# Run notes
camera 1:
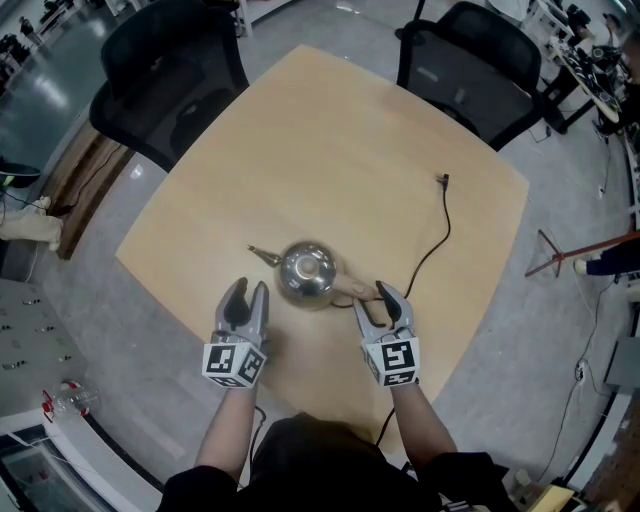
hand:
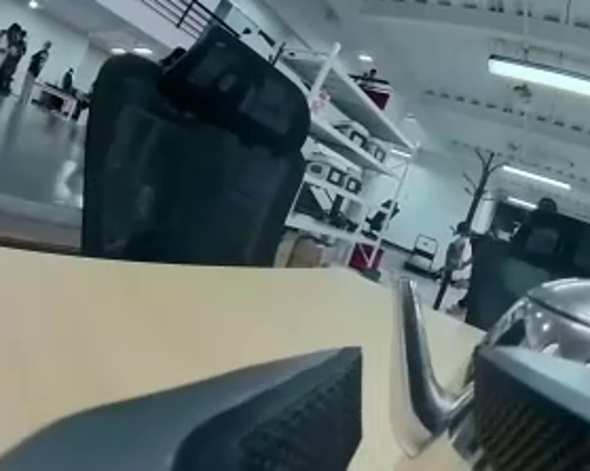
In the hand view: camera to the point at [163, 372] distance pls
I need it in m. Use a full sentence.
The z-distance from the camera to the point at [163, 372] is 0.27 m.
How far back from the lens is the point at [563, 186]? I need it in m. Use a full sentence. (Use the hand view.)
In camera coordinates, the point at [563, 186] has a depth of 2.92 m.
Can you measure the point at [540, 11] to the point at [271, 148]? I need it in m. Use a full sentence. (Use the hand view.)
Going straight from the point at [540, 11] to the point at [271, 148] covers 2.06 m.
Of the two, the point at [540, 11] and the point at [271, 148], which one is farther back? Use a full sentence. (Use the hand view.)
Measured from the camera, the farther of the point at [540, 11] and the point at [271, 148] is the point at [540, 11].
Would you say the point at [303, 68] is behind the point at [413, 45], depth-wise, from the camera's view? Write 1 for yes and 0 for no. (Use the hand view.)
0
